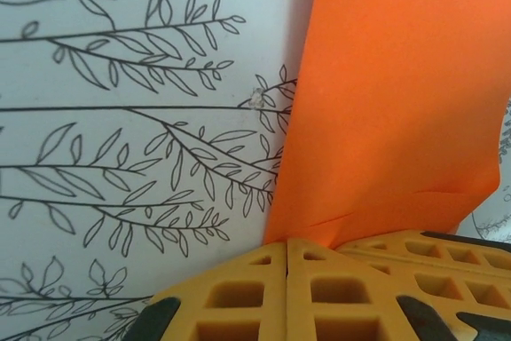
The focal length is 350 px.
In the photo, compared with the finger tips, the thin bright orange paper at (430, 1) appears higher.
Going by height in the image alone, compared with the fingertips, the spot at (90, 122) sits higher.
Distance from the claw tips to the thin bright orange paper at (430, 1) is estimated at 0.07 m.
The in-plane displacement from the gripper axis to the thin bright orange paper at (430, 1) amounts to 0.03 m to the right and 0.06 m up.
